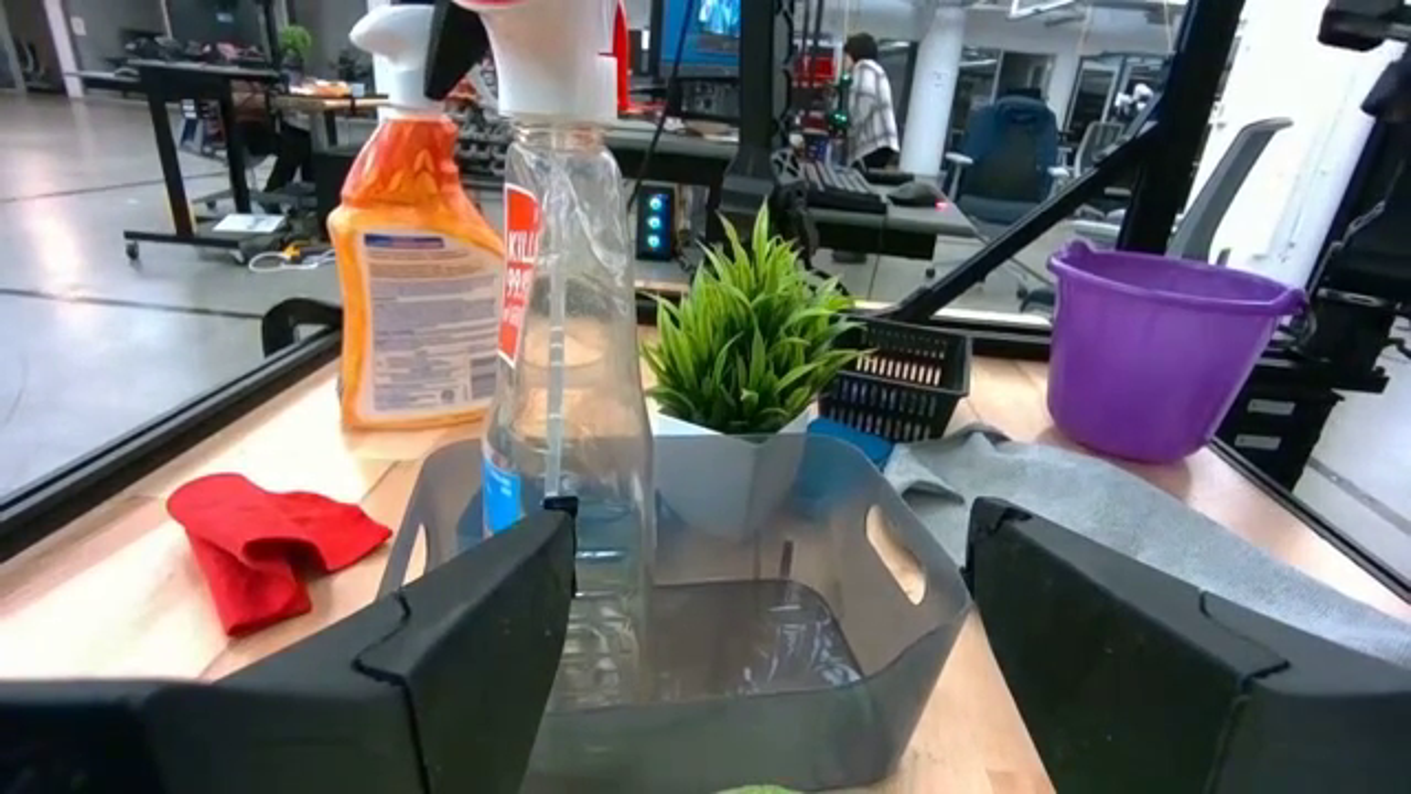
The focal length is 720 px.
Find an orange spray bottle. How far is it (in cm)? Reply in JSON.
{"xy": [419, 245], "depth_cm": 45.5}
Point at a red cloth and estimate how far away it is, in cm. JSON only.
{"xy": [261, 532], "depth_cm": 31.9}
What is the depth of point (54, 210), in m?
4.331
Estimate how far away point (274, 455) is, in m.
0.447
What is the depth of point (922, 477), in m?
0.446
